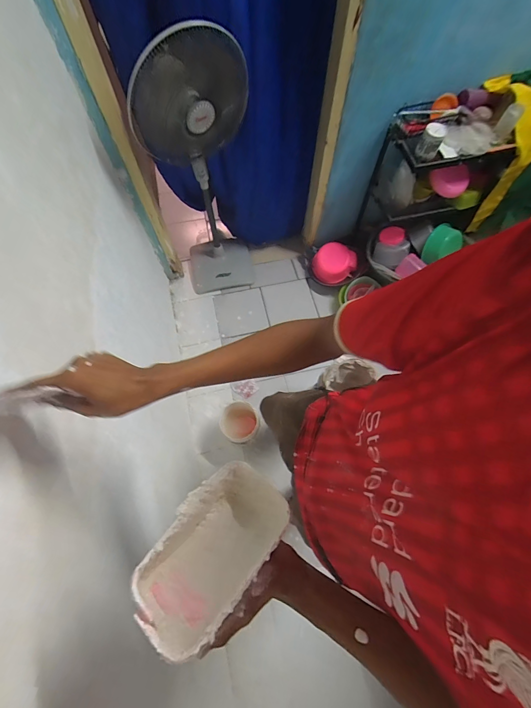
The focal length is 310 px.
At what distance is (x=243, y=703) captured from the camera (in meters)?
1.235

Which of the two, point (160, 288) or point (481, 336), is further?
point (160, 288)

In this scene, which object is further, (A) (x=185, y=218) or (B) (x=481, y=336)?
(A) (x=185, y=218)

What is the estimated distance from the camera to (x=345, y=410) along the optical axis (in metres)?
0.504

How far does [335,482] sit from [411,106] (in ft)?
4.841

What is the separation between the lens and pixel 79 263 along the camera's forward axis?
29.82 inches

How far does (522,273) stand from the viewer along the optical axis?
0.207 meters

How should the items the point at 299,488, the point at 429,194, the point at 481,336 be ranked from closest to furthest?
the point at 481,336 < the point at 299,488 < the point at 429,194

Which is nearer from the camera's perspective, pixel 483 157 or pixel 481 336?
pixel 481 336

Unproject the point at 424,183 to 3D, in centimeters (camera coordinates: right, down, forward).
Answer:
(69.0, -74.0, 136.6)

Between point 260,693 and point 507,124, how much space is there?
2.533m

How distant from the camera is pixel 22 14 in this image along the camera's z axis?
0.848m

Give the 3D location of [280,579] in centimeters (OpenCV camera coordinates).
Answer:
(1.9, 28.1, 39.2)

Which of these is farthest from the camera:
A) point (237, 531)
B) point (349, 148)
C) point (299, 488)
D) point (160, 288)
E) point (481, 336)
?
point (160, 288)

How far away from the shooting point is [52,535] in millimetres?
455

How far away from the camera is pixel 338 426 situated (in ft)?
1.666

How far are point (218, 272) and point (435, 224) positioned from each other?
117.5cm

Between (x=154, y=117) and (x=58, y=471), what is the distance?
4.095 ft

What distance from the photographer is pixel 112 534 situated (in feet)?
1.979

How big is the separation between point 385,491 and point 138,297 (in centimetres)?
146.7

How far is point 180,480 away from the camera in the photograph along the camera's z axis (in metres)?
1.127

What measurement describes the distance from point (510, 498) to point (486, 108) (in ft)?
5.892

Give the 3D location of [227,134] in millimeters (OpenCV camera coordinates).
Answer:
(-145, -832, 1189)
